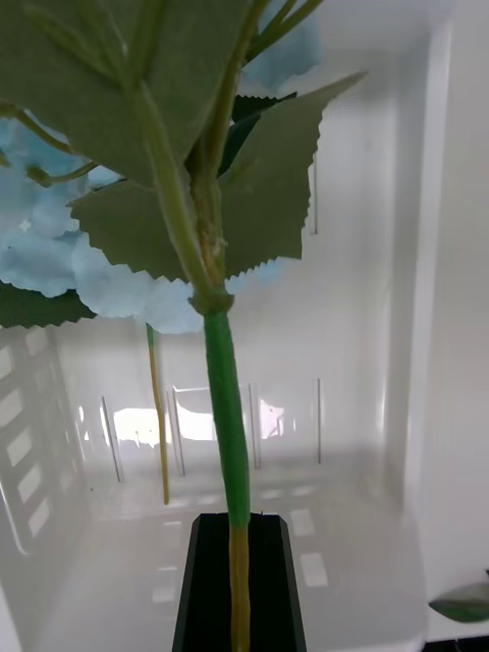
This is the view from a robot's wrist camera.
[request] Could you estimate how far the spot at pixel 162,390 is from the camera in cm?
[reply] 30.1 centimetres
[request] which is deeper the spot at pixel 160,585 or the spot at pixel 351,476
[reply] the spot at pixel 351,476
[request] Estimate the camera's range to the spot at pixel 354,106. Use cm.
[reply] 25.1 centimetres
